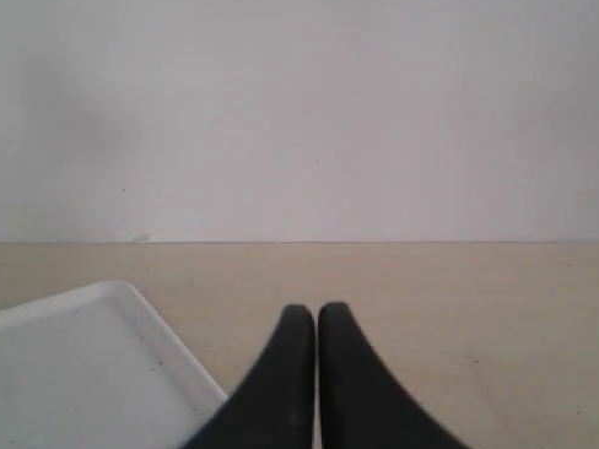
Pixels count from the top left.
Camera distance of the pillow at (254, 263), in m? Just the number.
not in this picture
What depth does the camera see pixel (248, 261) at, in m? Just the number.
0.69
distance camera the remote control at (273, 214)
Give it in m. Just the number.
no remote control in this image
